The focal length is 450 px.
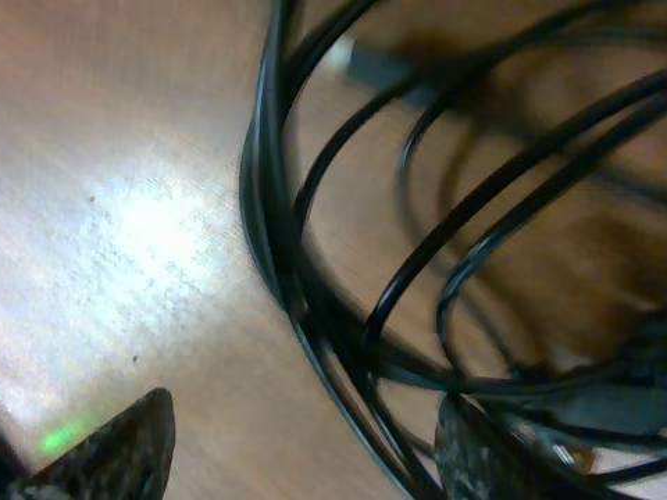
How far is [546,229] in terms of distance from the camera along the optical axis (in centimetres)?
12.2

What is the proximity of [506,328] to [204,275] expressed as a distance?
0.11 meters

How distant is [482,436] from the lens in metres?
0.07

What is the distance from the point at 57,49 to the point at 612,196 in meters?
0.23

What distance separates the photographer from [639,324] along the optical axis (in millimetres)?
116

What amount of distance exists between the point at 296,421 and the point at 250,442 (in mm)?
27

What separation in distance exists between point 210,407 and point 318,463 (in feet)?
0.17

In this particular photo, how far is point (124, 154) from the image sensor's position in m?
0.19

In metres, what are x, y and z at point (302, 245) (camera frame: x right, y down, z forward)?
(-0.011, -0.002, 0.154)

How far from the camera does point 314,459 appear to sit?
16.9 centimetres

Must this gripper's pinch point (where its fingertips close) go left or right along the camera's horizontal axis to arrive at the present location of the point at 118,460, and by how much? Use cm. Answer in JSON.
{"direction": "left", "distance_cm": 2.7}

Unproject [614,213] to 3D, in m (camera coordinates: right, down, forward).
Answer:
(0.070, -0.009, 0.115)

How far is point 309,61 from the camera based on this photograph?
145 mm

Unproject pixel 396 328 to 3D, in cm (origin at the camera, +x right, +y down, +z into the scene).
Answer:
(2.0, 2.5, 14.6)

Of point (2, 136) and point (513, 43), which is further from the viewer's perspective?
point (2, 136)

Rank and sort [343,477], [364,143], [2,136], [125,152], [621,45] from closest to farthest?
[621,45] → [364,143] → [343,477] → [125,152] → [2,136]

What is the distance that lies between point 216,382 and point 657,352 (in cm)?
15.0

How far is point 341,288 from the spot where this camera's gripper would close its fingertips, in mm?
62

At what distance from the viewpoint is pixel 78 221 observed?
212 mm

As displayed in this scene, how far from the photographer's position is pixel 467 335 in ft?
0.45

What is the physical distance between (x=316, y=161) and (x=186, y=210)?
2.44 inches

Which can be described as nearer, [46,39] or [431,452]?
[431,452]

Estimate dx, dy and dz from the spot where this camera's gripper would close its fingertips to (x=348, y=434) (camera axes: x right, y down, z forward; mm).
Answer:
(10, 31, 65)

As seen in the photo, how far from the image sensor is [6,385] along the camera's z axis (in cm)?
27.0

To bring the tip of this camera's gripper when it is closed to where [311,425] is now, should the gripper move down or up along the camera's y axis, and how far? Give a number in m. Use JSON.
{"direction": "down", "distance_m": 0.030}

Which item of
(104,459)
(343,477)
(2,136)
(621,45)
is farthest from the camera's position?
(2,136)

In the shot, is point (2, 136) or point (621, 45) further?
point (2, 136)
